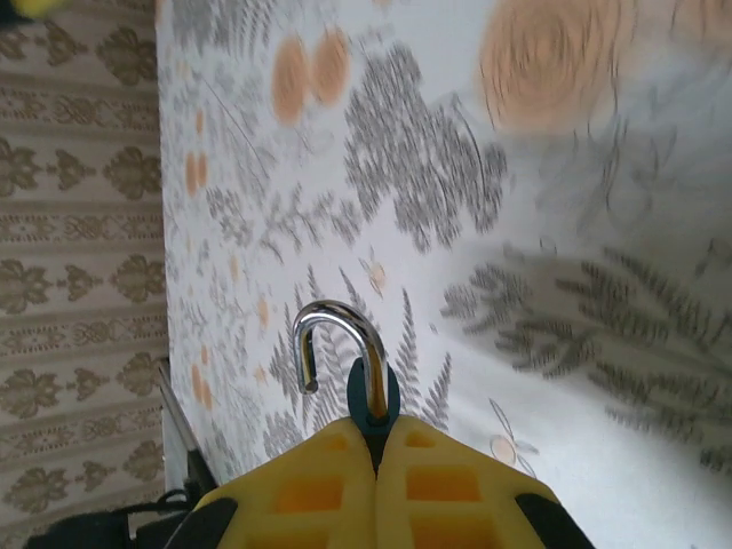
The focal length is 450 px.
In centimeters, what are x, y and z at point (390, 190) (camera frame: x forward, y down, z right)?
(15.7, -2.9, 0.7)

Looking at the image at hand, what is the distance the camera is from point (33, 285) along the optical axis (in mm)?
545

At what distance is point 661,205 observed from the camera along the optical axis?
0.086 meters

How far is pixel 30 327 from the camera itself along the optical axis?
0.552 metres

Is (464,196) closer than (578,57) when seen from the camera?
No

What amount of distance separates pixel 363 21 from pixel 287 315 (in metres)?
0.145

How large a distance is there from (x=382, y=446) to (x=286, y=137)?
182 mm

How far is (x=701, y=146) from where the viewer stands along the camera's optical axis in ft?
0.261

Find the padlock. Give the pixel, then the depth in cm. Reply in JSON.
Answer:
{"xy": [371, 395], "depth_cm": 9.6}

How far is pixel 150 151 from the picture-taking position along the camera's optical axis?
583mm

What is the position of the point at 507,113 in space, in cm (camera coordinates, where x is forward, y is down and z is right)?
(11.4, -4.1, 3.5)

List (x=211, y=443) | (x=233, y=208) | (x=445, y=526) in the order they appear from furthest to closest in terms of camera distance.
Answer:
(x=211, y=443), (x=233, y=208), (x=445, y=526)

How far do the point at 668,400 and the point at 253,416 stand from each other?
0.871 feet

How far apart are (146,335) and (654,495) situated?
657 mm

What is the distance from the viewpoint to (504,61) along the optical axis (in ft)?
0.371

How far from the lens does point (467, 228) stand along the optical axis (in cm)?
12.8

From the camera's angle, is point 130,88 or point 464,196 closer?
point 464,196

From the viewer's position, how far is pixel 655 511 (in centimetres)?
9.1
